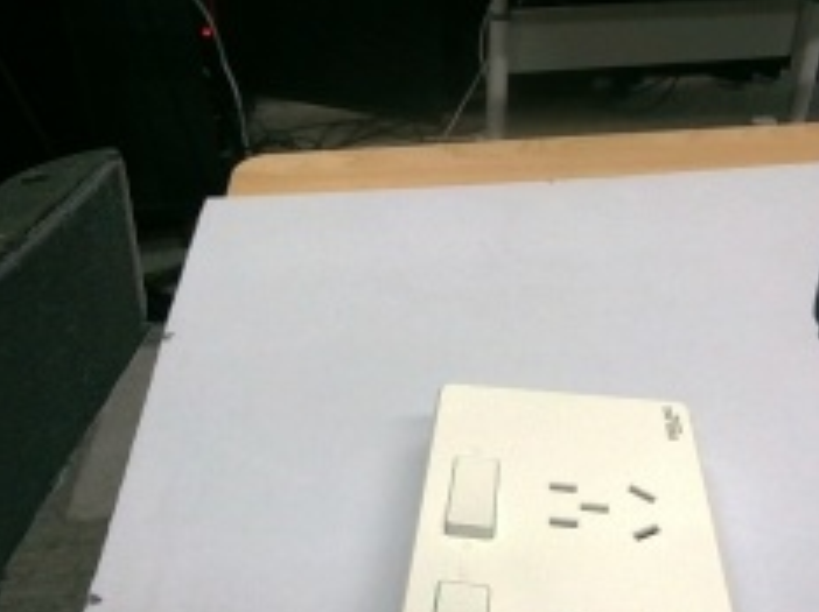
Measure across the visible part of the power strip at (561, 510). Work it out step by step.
Physical size ≈ 8.2 cm
Endpoints: (421, 510), (708, 510)
Size in pixels = 708 - 421 = 287 px
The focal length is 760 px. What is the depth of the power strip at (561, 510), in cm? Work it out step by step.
Depth = focal length * physical size / size in pixels = 760 * 8.2 / 287 = 21.7 cm
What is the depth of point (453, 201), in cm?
43.3
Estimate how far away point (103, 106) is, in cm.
136.7
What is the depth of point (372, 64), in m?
1.67
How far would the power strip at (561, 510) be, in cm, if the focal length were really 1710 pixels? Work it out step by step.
Depth = focal length * physical size / size in pixels = 1710 * 8.2 / 287 = 48.9 cm
